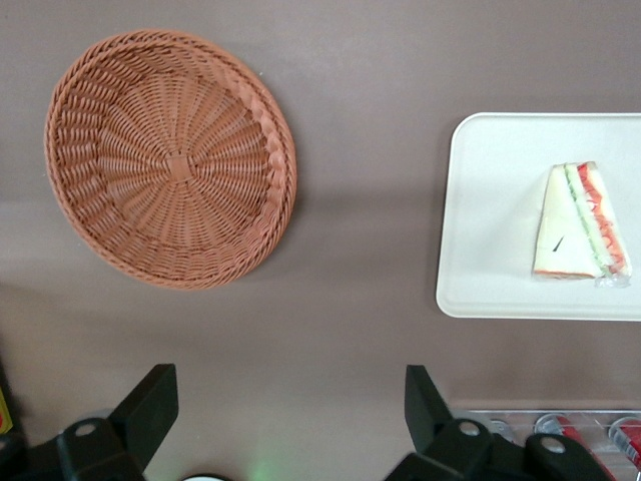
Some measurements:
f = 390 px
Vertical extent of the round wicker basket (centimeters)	5.8
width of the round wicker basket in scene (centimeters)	29.1
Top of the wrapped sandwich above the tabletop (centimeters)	10.2
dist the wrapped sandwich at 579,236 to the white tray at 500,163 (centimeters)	12.1
